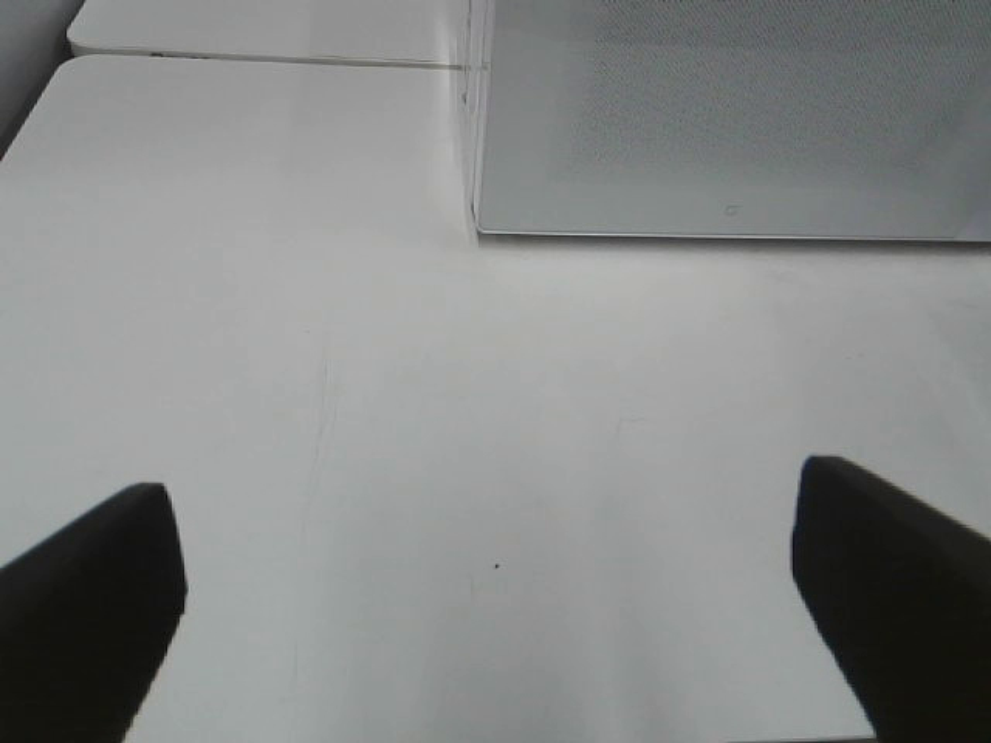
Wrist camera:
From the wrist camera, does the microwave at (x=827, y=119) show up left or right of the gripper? Right.
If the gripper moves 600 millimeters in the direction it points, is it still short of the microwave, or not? No.
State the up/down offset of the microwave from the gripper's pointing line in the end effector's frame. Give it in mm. 35 millimeters up.
